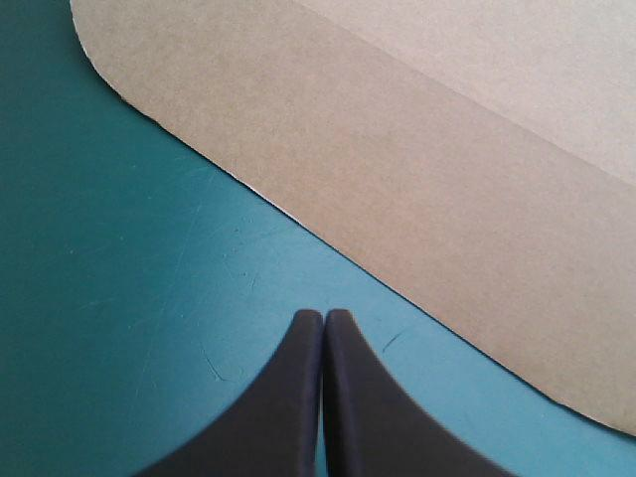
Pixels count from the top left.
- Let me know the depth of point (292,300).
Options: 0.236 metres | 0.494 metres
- 0.236 metres
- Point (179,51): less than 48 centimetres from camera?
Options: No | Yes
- Yes
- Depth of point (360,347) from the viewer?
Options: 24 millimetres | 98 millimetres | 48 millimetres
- 98 millimetres
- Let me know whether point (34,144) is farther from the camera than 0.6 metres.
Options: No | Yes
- No
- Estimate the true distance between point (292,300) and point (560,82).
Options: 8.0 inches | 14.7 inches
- 8.0 inches
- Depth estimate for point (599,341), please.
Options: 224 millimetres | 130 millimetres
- 224 millimetres
